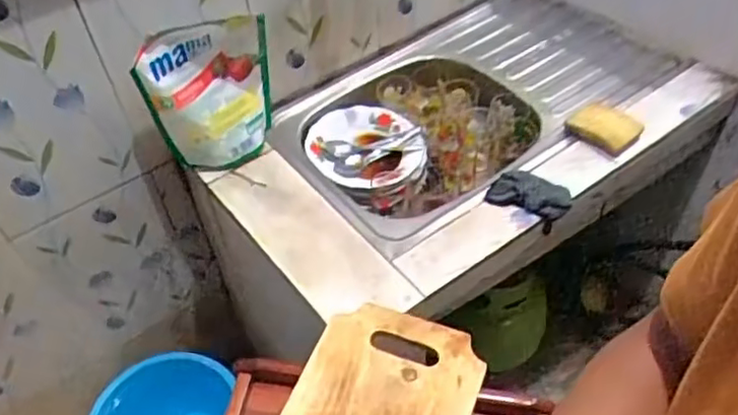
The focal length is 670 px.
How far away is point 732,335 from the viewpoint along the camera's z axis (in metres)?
0.323

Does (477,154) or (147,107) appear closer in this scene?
(147,107)

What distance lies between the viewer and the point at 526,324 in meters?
1.461

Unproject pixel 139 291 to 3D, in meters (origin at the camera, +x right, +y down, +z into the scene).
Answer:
(-0.437, 0.160, 1.257)

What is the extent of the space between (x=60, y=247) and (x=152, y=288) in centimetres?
21.7

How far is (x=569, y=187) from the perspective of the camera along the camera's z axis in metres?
1.037

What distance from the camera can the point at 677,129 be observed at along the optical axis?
113.8cm

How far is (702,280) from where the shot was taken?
368mm

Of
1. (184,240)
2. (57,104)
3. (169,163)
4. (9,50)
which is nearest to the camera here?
(9,50)

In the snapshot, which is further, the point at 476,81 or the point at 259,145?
the point at 476,81

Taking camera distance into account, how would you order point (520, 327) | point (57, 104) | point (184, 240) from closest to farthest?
1. point (57, 104)
2. point (184, 240)
3. point (520, 327)

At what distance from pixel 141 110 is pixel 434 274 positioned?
0.514m

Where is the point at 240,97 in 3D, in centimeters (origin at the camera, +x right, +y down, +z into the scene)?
(-20.5, -17.4, 106.8)

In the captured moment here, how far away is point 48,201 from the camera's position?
3.407ft

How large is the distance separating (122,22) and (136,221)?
14.47 inches

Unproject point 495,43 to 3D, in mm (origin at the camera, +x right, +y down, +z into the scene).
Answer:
(254, -329, 1375)

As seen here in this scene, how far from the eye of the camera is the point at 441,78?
1.303 metres

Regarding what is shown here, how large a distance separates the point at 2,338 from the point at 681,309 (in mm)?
1112

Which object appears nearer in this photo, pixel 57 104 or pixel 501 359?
pixel 57 104

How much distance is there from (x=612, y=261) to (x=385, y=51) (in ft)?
2.145

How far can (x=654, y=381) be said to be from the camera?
420mm

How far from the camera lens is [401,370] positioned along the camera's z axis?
2.350 feet

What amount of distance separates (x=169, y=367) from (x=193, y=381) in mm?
55
